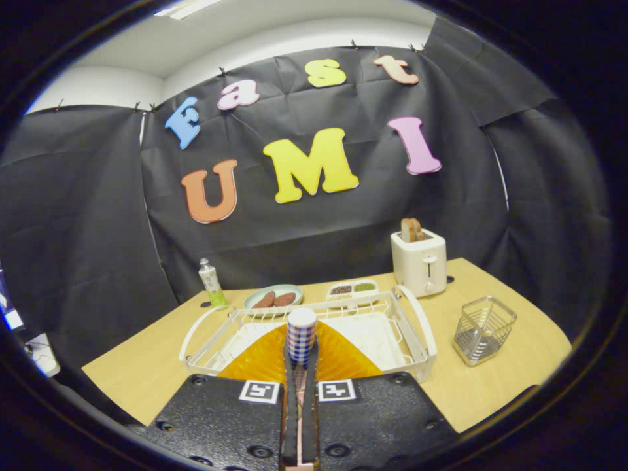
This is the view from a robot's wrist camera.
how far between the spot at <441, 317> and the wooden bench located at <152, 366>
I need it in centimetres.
They're about 71.0 cm apart.
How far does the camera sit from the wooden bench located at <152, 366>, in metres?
I'd say 0.289 m.
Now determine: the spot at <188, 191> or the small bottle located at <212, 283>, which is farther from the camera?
Looks like the spot at <188, 191>.
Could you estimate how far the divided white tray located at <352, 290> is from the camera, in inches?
It's 26.1 in away.
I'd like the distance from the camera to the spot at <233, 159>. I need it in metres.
Depth: 0.835 m.
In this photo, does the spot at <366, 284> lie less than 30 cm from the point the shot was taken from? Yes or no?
No.
